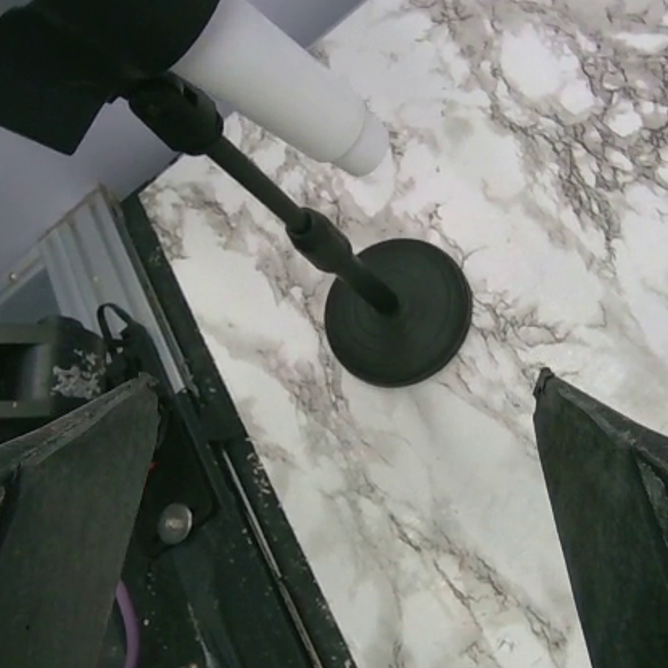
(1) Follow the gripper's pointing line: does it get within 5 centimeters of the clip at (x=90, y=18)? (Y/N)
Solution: N.
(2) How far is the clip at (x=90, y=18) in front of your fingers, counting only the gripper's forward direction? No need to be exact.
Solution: Around 4 inches forward.
